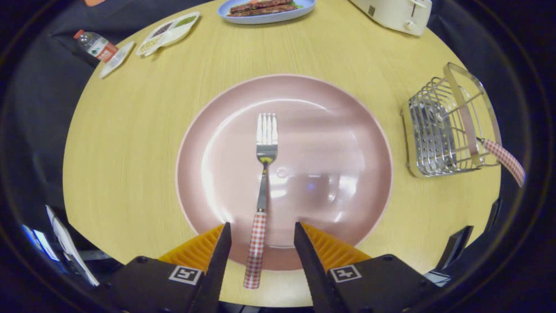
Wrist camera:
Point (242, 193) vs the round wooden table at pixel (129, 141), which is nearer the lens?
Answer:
Point (242, 193)
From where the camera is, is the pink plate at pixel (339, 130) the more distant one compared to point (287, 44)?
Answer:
No
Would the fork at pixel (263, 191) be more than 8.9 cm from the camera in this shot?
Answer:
Yes
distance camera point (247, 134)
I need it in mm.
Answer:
174 mm
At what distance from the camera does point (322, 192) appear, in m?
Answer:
0.16 m
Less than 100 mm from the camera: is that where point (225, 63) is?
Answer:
No
